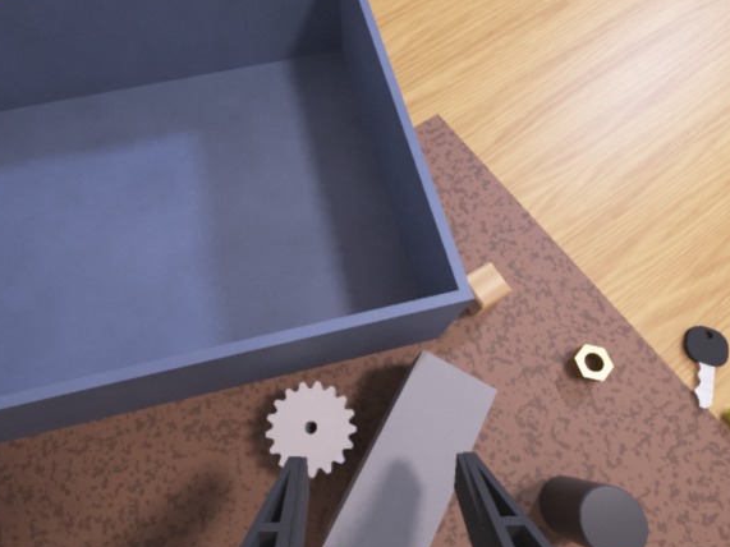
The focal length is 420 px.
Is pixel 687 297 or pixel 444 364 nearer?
pixel 444 364

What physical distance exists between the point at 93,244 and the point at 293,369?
13.8 centimetres

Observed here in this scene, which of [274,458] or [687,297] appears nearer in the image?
[274,458]

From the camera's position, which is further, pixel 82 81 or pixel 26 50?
pixel 82 81

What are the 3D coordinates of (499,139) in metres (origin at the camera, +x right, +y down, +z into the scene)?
(0.085, -0.085, 0.271)

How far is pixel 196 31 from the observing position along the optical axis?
0.824 ft

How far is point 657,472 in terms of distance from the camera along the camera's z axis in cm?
20.4

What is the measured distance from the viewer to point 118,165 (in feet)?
0.830

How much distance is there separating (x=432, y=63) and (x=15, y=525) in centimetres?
35.0

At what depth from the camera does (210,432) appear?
204 mm

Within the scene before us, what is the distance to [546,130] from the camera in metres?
0.275

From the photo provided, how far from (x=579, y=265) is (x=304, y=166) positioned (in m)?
0.170

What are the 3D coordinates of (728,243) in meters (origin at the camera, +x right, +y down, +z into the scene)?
(0.209, -0.017, 0.249)

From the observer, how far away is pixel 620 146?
0.272 meters

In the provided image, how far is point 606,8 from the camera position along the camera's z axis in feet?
1.036

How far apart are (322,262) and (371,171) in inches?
2.60

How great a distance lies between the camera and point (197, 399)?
8.23 inches

